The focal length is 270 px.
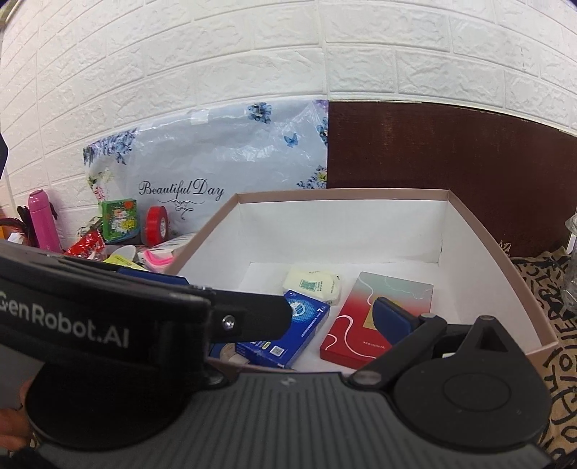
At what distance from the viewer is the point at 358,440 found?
0.121 ft

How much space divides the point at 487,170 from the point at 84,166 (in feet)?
2.330

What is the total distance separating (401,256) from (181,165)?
0.359 metres

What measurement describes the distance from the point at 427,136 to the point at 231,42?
0.308 metres

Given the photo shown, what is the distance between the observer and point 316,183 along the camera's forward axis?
1.174 feet

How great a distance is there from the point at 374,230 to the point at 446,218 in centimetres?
10.3

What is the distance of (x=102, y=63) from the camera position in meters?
0.332

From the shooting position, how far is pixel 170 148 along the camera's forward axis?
371 mm

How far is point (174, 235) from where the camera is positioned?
17.56 inches

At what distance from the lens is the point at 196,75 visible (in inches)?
13.38

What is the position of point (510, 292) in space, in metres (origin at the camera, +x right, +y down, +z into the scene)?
(0.178, 0.045, 0.159)

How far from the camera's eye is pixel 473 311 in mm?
226

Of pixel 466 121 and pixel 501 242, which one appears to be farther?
pixel 501 242

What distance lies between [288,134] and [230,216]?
0.436 ft

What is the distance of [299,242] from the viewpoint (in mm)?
382

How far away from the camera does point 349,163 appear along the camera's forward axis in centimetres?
34.1

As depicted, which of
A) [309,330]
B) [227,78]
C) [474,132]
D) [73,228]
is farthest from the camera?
[73,228]

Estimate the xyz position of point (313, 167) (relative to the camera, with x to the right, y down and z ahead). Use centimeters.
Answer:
(3.1, -9.2, 34.8)

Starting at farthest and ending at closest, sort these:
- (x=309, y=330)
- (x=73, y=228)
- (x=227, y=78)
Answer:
(x=73, y=228), (x=227, y=78), (x=309, y=330)

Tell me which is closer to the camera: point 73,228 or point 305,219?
point 305,219

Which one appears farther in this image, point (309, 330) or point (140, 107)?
point (140, 107)

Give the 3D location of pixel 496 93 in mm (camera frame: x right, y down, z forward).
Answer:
(318, -222, 278)

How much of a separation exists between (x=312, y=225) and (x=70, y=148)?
550mm
